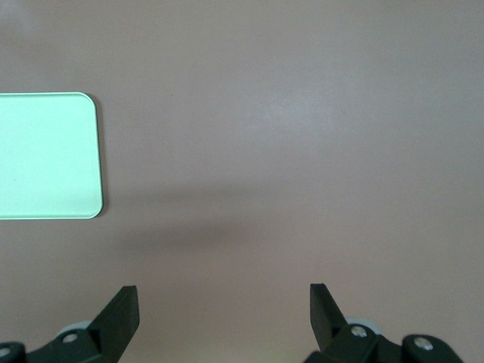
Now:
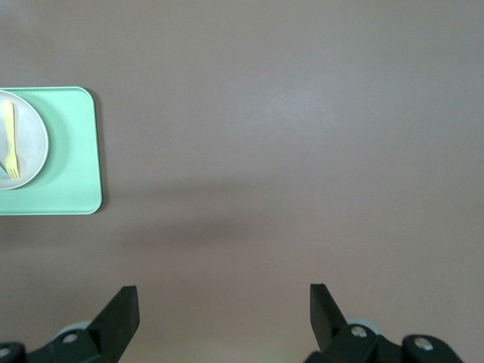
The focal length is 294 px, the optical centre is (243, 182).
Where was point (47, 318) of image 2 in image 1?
[45, 323]
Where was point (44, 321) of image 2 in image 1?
[43, 326]
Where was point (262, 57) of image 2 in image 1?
[261, 63]
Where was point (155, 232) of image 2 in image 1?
[155, 237]
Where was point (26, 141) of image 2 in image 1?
[26, 145]
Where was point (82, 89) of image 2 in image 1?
[84, 95]
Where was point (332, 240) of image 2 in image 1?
[331, 244]
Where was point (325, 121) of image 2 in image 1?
[324, 126]
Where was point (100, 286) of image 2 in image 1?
[100, 290]
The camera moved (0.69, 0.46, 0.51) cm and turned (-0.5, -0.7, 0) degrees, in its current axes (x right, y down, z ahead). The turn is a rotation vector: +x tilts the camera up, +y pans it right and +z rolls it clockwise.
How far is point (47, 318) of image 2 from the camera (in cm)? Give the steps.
Match in image 1: (45, 323)
Lens distortion: small
With the camera's turn undone = (45, 323) rotated by (0.5, 0.7, 0) degrees = (51, 319)
Disparity in x = 51 - 47 = 4 px, too small to triangulate
Depth ≈ 66.8 cm
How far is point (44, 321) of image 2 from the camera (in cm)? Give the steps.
Match in image 1: (43, 326)
Lens distortion: small
With the camera's turn undone = (43, 326) rotated by (0.5, 0.7, 0) degrees = (49, 322)
Disparity in x = 49 - 44 = 5 px, too small to triangulate
Depth ≈ 66.9 cm
